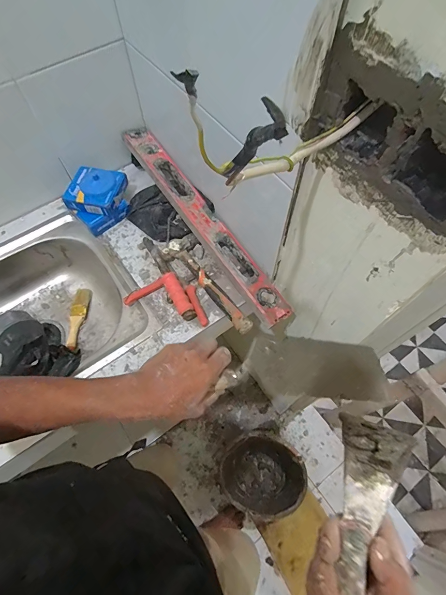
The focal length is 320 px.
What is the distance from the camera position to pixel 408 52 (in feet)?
0.854

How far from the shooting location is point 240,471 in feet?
4.148

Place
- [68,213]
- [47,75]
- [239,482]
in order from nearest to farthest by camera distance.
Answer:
1. [47,75]
2. [68,213]
3. [239,482]

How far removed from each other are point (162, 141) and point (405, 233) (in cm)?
70.2

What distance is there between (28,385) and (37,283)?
51.9 cm

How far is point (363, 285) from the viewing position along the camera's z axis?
461 mm

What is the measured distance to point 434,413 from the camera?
139.9 centimetres

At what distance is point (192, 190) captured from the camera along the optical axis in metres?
0.733

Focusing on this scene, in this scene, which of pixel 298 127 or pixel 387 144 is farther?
pixel 298 127

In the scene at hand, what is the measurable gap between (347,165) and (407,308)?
0.715 ft

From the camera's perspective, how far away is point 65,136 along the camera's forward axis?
2.477ft

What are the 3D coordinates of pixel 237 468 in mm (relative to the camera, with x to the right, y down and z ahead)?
(58, 671, 1271)

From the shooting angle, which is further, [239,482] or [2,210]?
[239,482]

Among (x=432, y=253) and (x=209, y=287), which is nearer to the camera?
(x=432, y=253)

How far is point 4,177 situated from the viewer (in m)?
0.751

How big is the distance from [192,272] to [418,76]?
49.3 centimetres

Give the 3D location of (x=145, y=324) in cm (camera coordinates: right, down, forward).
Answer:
(-15.6, 5.5, 65.4)

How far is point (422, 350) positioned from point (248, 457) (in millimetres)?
971

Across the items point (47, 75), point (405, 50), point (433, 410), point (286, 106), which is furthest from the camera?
point (433, 410)

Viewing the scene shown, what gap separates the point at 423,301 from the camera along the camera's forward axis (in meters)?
0.433

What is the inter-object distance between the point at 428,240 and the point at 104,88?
0.732 meters

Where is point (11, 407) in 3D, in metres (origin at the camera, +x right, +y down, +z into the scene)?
(-0.222, 0.116, 0.340)

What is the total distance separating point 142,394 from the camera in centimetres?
37.3
